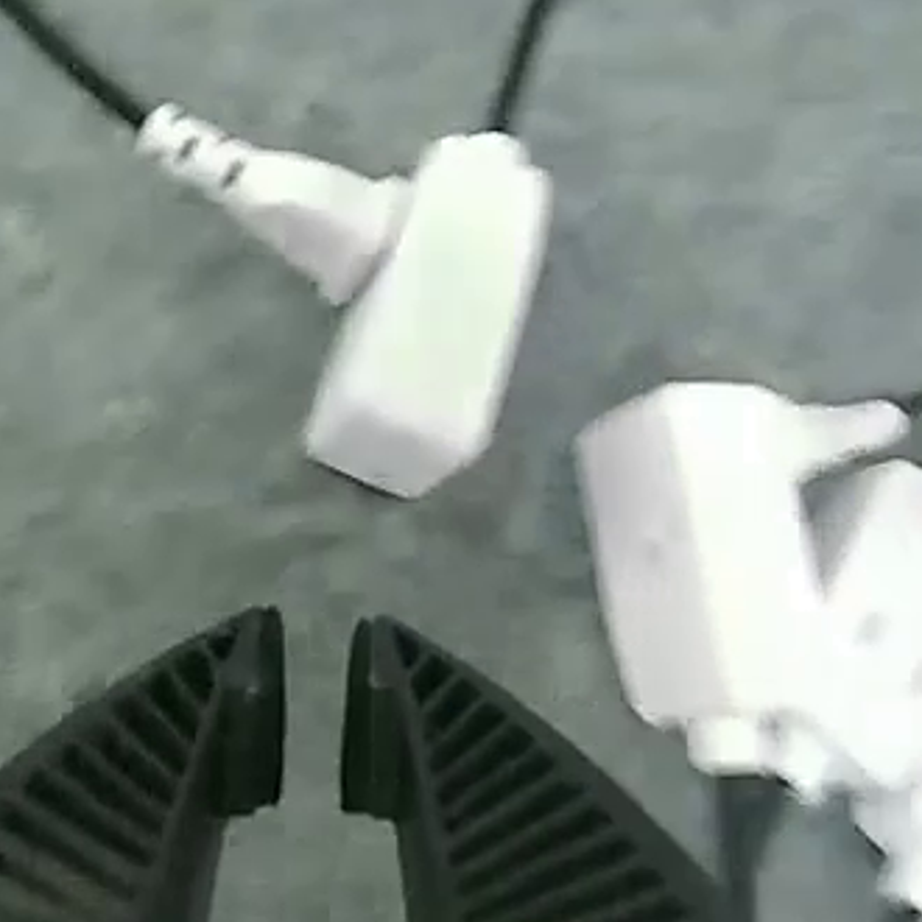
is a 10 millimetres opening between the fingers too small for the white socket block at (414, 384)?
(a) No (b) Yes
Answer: b
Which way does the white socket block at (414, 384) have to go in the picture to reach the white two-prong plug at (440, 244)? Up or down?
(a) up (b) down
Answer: a
